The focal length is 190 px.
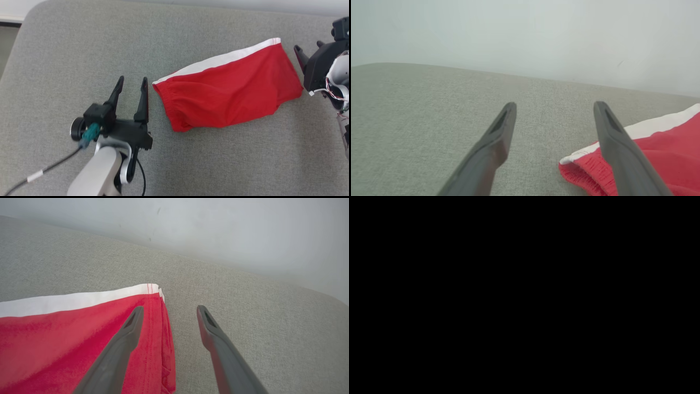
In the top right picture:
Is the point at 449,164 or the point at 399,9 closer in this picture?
the point at 449,164

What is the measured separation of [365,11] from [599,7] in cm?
53.7

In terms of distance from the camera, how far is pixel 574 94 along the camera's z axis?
0.320 meters

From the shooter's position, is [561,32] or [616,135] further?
[561,32]

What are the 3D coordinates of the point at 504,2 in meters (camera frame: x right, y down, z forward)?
(-0.044, -0.214, 0.434)

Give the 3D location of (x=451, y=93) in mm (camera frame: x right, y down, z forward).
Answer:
(-106, -7, 294)

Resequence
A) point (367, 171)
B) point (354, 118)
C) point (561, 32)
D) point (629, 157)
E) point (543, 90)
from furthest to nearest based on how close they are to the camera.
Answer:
1. point (561, 32)
2. point (543, 90)
3. point (354, 118)
4. point (367, 171)
5. point (629, 157)

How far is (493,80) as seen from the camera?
0.337m

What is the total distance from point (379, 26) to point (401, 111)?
356 mm

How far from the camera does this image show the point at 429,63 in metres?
0.533

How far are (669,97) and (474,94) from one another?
377 millimetres

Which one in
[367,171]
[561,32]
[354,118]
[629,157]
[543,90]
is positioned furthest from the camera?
[561,32]

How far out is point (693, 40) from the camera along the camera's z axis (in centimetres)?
43.0

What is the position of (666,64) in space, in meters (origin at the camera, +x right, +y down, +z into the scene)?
(0.392, -0.095, 0.473)

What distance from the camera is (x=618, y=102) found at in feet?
1.017

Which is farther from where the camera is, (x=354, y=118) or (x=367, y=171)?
(x=354, y=118)

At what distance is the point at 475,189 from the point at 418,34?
522mm

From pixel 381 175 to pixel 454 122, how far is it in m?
0.083

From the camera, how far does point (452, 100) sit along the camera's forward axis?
27.8 cm

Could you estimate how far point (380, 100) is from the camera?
0.902 feet

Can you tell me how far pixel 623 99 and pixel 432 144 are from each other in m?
0.301

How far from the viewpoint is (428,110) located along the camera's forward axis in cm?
25.7

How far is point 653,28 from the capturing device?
42.7cm
